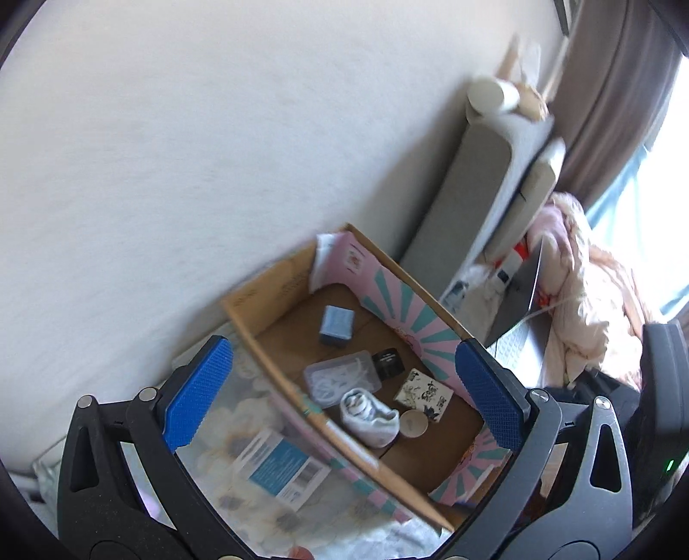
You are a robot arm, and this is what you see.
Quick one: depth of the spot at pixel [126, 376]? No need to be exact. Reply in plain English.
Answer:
It's about 0.20 metres away.
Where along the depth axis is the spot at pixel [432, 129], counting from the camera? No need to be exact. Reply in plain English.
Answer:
It's about 0.35 metres away.
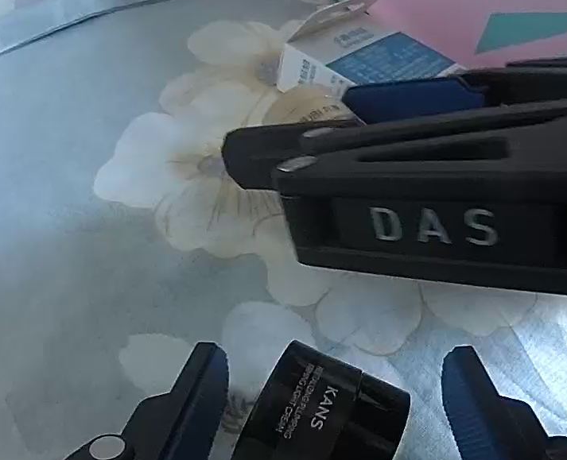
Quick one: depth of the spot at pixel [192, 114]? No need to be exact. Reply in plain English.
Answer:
It's about 0.21 metres away.
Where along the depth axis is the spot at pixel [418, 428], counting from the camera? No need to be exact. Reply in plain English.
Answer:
It's about 0.14 metres away.
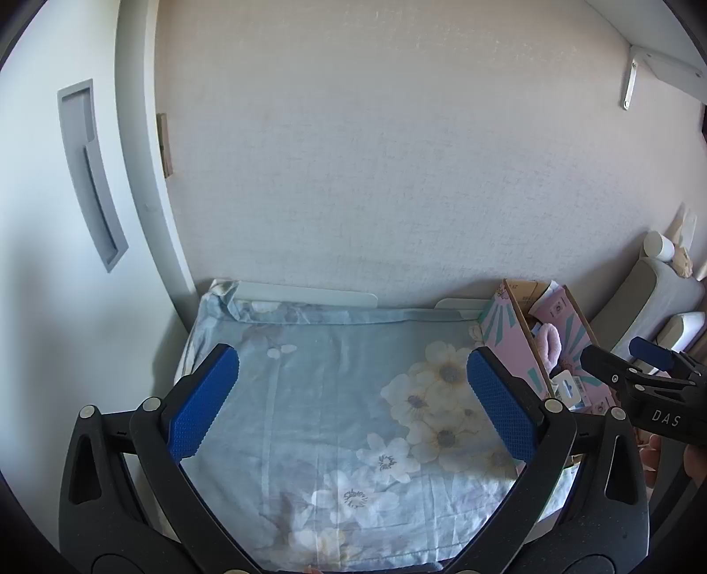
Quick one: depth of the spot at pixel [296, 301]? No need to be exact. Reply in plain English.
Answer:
It's about 0.41 metres away.
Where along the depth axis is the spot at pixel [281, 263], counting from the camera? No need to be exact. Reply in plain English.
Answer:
It's about 0.36 metres away.
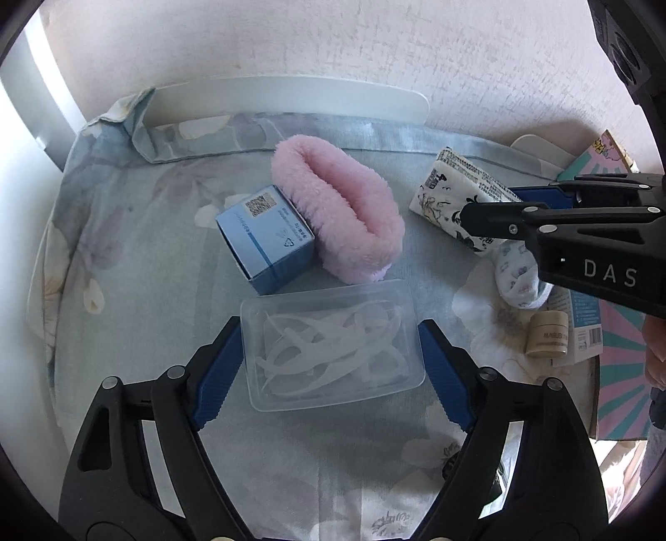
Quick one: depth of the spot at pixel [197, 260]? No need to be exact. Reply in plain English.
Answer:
It's about 0.15 metres away.
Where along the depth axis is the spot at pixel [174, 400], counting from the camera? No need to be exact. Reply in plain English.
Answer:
It's about 0.06 metres away.
